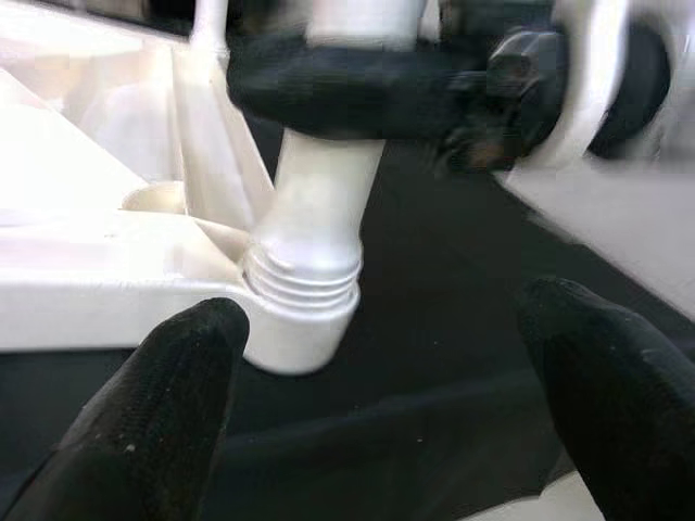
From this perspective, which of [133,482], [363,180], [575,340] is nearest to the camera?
[133,482]

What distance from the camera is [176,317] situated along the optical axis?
0.09 m

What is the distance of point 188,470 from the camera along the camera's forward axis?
0.07 meters

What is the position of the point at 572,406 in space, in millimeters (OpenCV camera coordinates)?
(39, 25, 76)

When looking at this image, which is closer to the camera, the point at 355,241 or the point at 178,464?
the point at 178,464

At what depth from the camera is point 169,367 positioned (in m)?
0.07

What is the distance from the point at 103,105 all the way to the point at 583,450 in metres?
0.32

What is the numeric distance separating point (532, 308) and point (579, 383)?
0.02 metres

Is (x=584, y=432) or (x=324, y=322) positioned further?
(x=324, y=322)

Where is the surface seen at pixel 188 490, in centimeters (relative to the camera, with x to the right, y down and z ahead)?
(-2.4, 3.5, 6.7)

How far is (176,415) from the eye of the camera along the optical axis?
0.07 meters

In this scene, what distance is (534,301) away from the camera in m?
0.09

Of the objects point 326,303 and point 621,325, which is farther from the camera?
point 326,303

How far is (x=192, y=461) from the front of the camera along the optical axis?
0.07 metres

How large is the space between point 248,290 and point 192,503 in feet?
0.40

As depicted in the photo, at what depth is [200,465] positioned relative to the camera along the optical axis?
7.2 cm

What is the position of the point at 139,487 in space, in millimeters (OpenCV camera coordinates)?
(-27, 29, 56)

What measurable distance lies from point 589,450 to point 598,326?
0.067 feet

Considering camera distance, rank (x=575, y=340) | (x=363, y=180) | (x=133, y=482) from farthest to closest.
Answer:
(x=363, y=180), (x=575, y=340), (x=133, y=482)

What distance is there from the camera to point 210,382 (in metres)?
0.08

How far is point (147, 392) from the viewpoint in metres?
0.06

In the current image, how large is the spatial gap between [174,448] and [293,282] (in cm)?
12.7
